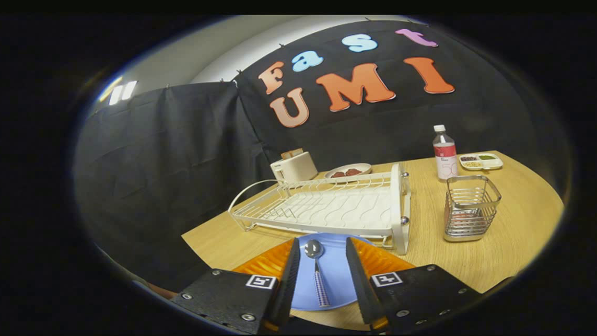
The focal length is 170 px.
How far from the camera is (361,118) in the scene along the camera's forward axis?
73.4cm

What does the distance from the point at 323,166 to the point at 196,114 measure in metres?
0.982

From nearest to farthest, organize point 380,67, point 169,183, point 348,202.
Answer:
point 348,202 → point 380,67 → point 169,183

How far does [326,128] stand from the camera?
0.870 m

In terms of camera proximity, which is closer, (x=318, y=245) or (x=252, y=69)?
(x=318, y=245)

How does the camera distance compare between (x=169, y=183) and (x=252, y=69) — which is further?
(x=252, y=69)

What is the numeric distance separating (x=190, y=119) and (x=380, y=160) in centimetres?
121.8

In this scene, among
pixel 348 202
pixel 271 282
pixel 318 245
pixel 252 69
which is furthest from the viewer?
pixel 252 69

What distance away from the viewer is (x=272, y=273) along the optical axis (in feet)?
0.269

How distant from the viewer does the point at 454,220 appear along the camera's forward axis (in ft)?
0.504

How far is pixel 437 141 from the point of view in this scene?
331mm

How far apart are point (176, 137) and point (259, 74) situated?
734mm

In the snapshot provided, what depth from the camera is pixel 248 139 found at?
1199 millimetres

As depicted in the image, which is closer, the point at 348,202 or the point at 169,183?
the point at 348,202

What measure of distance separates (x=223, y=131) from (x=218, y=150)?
16.7 cm

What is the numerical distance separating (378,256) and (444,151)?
0.406 metres

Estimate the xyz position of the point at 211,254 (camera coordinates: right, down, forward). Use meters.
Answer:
(-0.245, 0.257, 0.364)

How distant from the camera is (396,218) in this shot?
172 mm

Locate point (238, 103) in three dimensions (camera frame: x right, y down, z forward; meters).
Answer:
(-0.477, -0.581, 1.201)

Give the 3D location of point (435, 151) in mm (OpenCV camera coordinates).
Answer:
(362, -60, 348)

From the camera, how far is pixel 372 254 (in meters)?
0.097

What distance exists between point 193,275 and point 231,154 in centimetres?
102.8

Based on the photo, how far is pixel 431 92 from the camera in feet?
1.603
